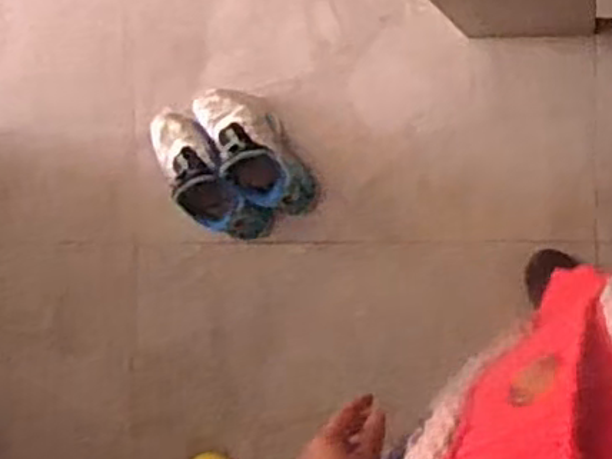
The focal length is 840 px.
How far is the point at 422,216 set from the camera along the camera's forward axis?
1.484 metres

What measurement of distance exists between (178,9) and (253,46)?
15.3 centimetres

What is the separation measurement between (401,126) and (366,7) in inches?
8.29

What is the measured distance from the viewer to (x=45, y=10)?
1.657 metres

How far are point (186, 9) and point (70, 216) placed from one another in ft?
1.360

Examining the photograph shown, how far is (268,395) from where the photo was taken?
1624 mm

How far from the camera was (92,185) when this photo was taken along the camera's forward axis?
163.3cm

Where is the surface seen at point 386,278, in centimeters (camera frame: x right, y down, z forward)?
(14.8, 8.6, 152.6)

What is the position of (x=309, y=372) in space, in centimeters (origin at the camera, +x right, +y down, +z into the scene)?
(1.9, 25.5, 159.9)

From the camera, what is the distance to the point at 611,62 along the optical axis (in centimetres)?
129.0

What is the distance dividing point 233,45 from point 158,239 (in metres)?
0.367

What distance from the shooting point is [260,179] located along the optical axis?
57.51 inches

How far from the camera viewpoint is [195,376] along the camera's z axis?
5.425ft

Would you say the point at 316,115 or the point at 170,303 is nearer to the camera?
the point at 316,115

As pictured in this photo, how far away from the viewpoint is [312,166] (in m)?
1.501

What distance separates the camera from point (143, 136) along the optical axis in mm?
1574

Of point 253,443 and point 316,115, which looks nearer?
point 316,115

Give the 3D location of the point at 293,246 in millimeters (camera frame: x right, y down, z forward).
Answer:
(-10, 28, 1555)

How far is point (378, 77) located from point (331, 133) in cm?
12.7

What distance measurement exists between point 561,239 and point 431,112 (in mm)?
315
